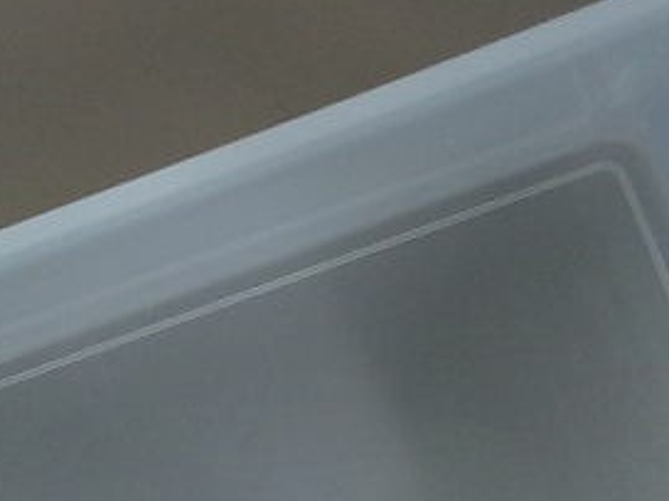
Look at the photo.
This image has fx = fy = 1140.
[request] Say the depth of pixel column 534, row 367.
[reply] About 297 millimetres.
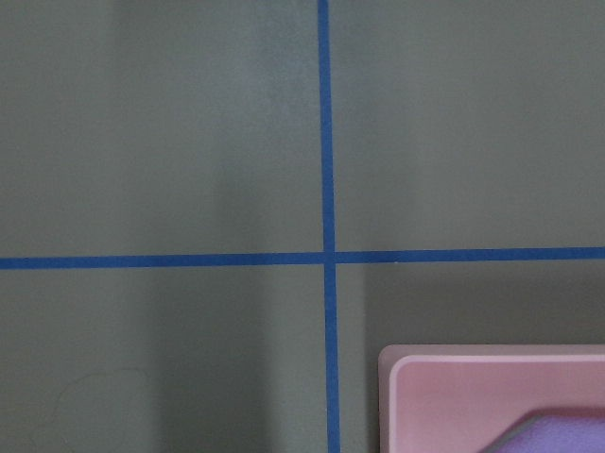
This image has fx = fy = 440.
[request] Say the depth of pixel column 192, row 322.
[reply] About 367 millimetres.
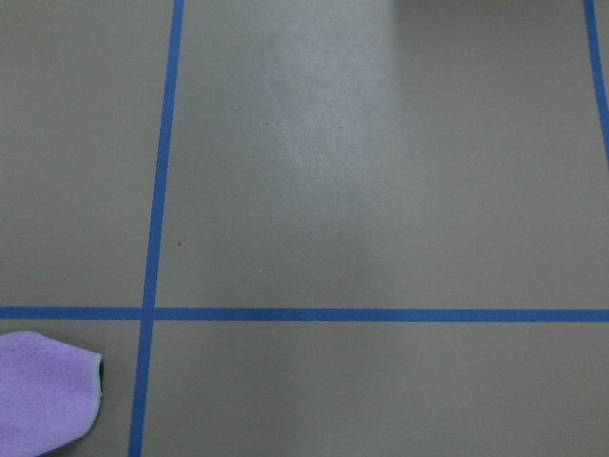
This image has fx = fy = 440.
[request] Say the depth of pixel column 576, row 234.
[reply] About 374 millimetres.
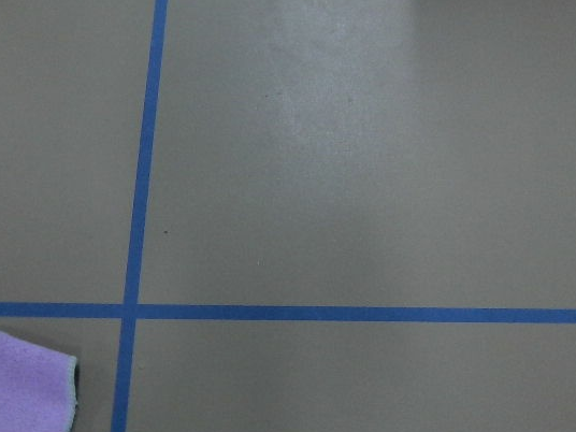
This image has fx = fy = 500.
[request] Say the depth of pixel column 191, row 346.
[reply] About 347 millimetres.
